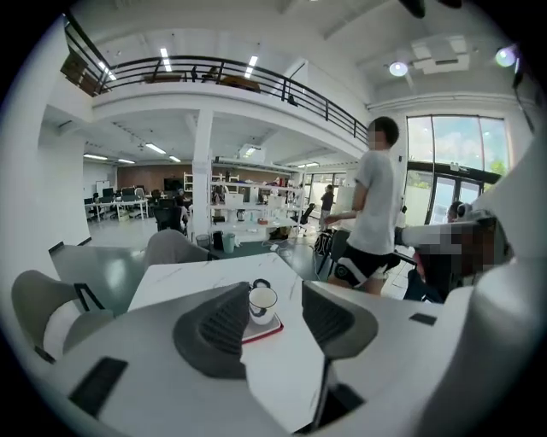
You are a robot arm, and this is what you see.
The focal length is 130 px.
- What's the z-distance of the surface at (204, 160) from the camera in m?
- 1.82 m
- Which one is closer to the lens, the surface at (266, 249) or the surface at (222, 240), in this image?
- The surface at (222, 240)
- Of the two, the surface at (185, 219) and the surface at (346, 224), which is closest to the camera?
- The surface at (346, 224)
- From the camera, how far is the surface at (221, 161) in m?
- 2.11 m
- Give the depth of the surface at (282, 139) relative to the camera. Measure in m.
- 3.26 m
